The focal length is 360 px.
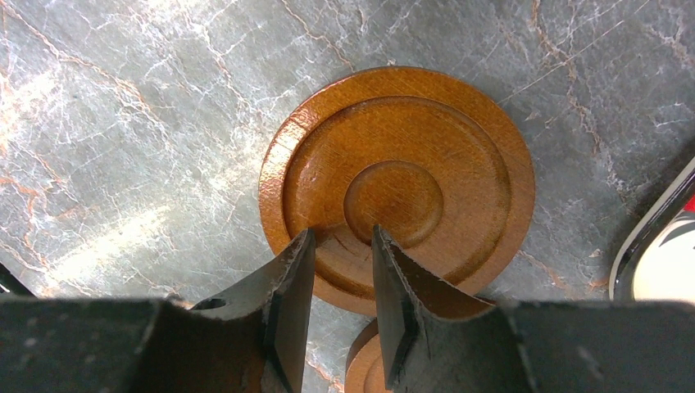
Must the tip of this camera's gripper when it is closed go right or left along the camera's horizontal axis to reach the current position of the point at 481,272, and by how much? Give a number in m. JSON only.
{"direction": "right", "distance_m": 0.060}

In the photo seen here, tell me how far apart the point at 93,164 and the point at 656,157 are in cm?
23.5

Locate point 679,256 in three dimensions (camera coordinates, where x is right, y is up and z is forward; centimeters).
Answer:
(14.4, -2.5, 15.2)

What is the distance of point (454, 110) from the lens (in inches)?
5.07

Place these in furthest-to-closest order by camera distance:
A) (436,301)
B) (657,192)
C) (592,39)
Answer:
1. (657,192)
2. (592,39)
3. (436,301)

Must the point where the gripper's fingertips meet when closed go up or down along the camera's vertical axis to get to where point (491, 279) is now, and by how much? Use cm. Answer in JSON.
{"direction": "down", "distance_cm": 1.9}

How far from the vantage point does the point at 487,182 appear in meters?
0.140

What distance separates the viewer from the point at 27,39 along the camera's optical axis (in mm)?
136

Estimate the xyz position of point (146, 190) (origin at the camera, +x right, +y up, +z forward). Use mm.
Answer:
(-90, 3, 159)

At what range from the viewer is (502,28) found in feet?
0.405

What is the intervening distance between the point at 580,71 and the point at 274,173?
0.120m

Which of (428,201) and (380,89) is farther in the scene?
(428,201)

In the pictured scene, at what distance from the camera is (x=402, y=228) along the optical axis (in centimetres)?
15.1

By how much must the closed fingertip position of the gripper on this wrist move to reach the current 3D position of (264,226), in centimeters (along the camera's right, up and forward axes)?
(-3.3, 0.5, 0.2)

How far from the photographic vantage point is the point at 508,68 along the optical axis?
129 mm

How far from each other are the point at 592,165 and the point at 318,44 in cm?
11.8

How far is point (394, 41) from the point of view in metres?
0.127

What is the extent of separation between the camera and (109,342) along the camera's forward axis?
0.106 feet

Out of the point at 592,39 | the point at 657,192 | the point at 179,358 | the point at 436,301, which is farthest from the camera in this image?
the point at 657,192

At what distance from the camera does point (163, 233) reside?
0.549ft

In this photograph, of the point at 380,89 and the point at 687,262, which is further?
the point at 687,262

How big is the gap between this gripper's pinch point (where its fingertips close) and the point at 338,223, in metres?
0.006

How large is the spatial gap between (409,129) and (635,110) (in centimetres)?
8.5

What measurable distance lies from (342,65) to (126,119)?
0.092m

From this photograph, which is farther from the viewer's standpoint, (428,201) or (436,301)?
(428,201)

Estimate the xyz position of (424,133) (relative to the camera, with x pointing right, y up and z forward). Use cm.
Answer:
(3.0, 2.4, 13.3)

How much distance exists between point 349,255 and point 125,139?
0.353ft
